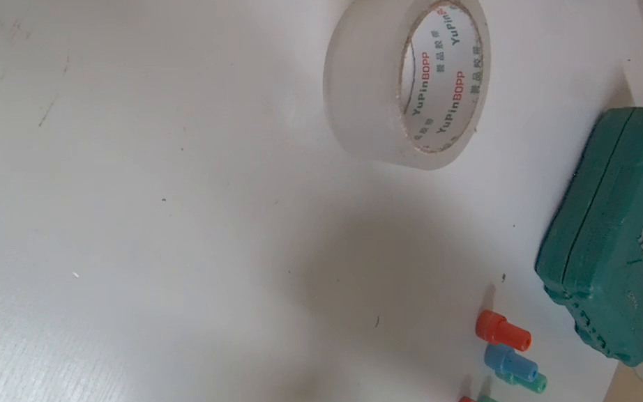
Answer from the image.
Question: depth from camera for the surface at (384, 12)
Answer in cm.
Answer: 26.8cm

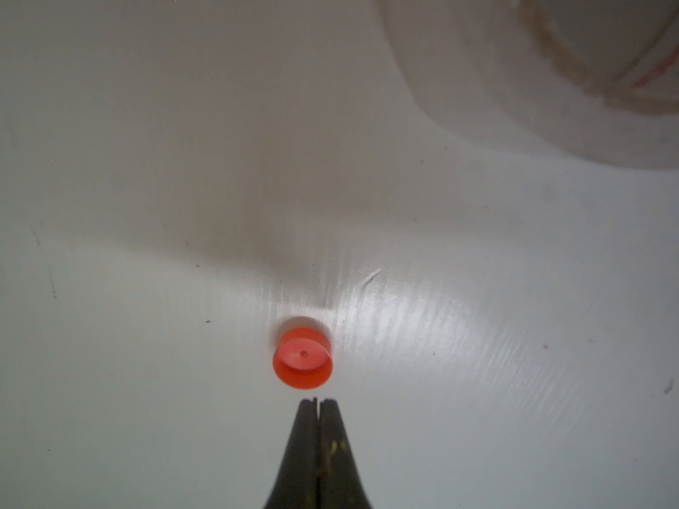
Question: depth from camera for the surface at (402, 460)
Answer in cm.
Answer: 15.6cm

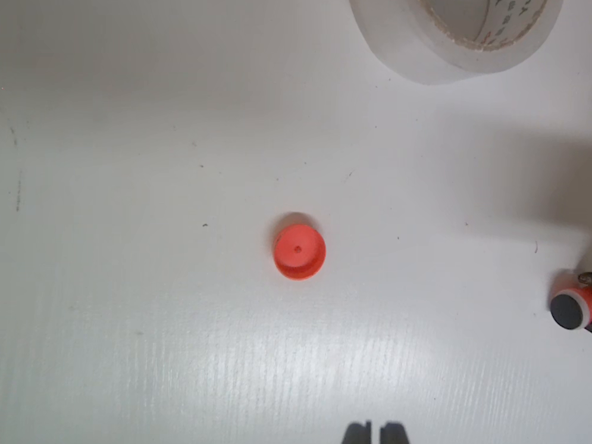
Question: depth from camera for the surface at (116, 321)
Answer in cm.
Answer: 20.0cm

